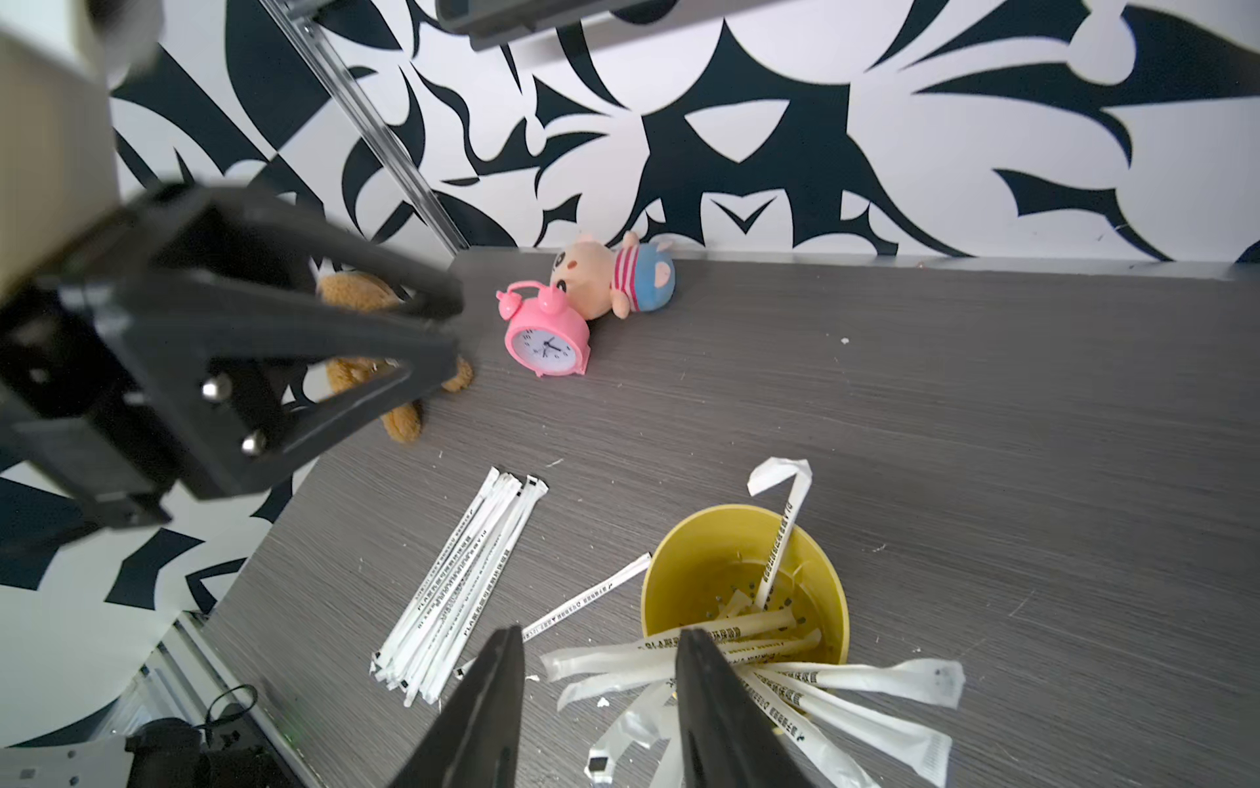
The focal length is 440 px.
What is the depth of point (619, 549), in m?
0.46
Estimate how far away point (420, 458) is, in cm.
63.6
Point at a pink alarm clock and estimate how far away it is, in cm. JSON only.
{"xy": [548, 332], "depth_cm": 53.7}
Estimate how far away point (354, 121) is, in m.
0.72
